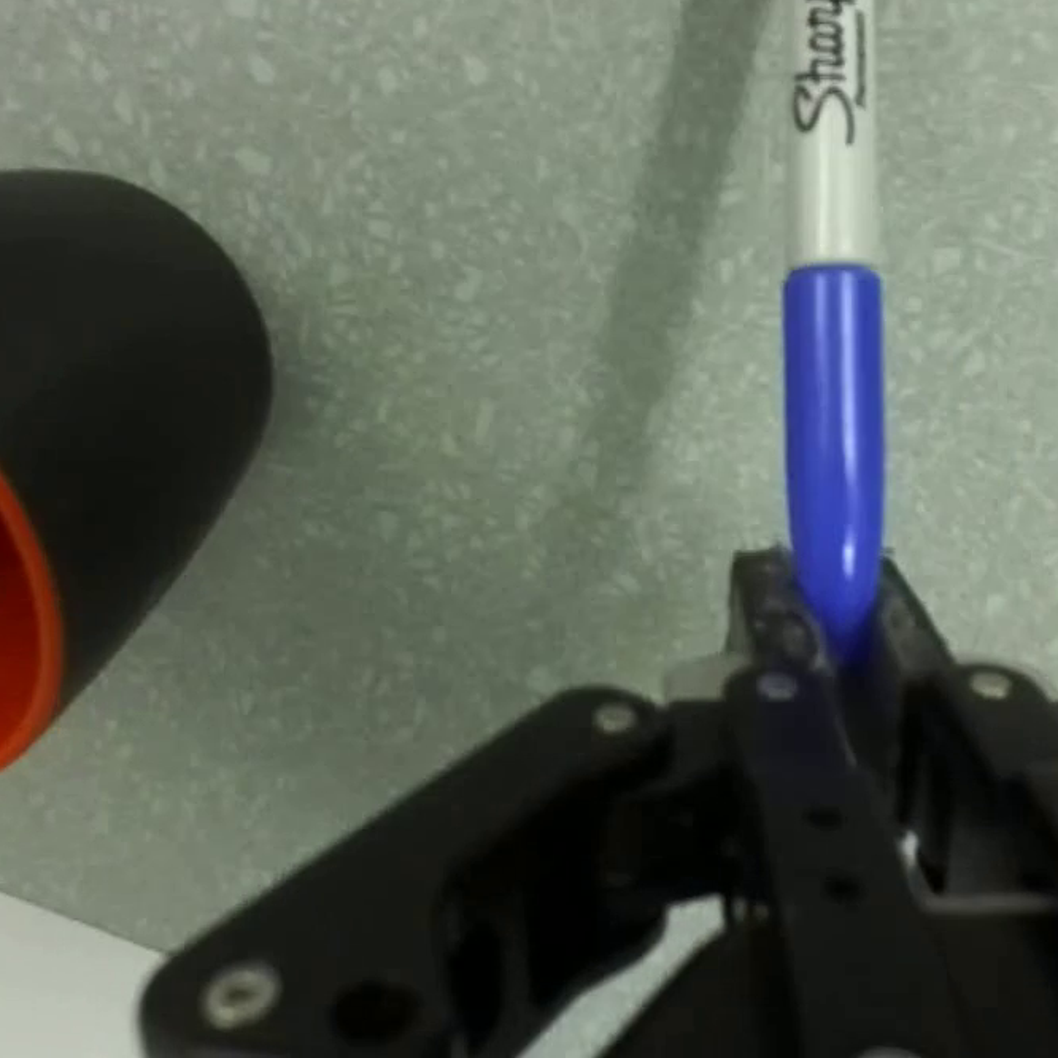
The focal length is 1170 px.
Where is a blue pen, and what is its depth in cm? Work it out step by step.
Position in the image: (834, 436)
Edges: (783, 289), (880, 287)
Size in the image = √((880 − 783)² + (289 − 287)²) = 97 px
Actual size ≈ 1.2 cm
Depth = focal length × actual size / size in the image = 1170 × 1.2 / 97 = 14.5 cm
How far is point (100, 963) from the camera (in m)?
0.333
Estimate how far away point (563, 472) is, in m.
0.232
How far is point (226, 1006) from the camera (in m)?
0.084
